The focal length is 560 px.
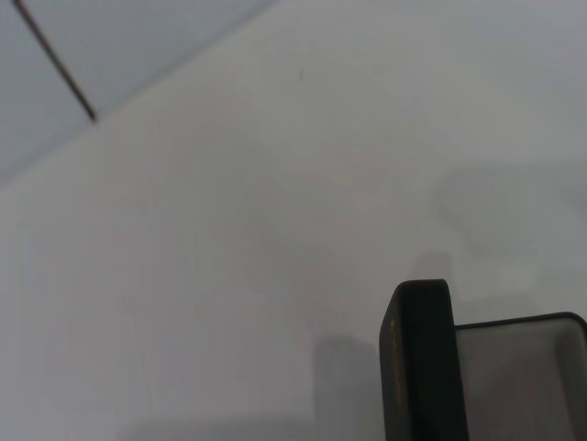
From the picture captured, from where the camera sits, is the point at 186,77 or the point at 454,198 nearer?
the point at 454,198

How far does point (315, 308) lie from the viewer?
36.2 centimetres

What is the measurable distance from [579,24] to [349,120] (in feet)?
0.63

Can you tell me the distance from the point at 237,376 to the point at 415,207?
0.16 meters

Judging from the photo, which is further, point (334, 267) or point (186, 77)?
point (186, 77)

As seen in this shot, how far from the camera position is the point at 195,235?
1.313 ft

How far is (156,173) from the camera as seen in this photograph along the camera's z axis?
0.43 m

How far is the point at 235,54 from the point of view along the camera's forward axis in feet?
1.55

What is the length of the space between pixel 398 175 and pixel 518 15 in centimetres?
17.4

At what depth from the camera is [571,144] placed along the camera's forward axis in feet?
1.25

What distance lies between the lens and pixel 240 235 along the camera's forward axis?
0.39 meters

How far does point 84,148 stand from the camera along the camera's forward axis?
45.3 centimetres

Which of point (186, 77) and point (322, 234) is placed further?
point (186, 77)

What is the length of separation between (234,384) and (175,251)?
10.4cm

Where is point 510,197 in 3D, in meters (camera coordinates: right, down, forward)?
(0.147, -0.017, 0.372)

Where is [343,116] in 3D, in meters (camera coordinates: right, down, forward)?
(0.042, -0.081, 0.424)

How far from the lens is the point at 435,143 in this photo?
0.40 m

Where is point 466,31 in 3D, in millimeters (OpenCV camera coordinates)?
(141, -151, 444)

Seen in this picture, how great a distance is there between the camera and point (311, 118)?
0.43m

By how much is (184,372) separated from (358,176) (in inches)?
6.98

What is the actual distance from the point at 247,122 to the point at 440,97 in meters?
0.15
